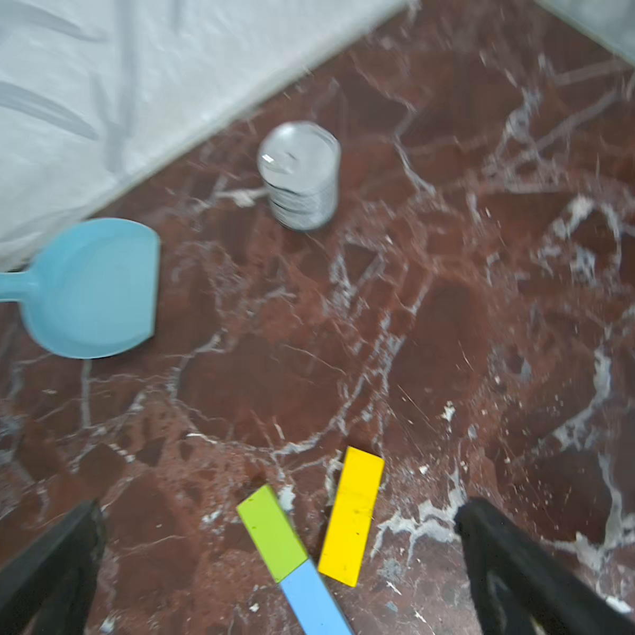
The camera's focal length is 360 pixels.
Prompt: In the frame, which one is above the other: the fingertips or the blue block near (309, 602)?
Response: The fingertips appear above the blue block near (309, 602) in the frame.

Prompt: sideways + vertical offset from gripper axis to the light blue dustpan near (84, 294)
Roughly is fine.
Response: Move the gripper 21 centimetres left and 7 centimetres down.

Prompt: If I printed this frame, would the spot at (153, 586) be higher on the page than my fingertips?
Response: No.

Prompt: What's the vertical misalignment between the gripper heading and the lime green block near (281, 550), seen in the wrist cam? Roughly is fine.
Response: Offset is 19 centimetres down.

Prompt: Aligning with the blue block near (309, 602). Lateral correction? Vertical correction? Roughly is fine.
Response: Jog 2 centimetres right and 21 centimetres down.

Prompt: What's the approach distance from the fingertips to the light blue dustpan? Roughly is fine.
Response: Still 29 centimetres.

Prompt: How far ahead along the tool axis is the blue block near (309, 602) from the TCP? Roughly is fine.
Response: 9 centimetres along the approach axis.

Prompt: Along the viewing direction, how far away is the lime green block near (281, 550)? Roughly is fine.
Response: The depth is 28 centimetres.

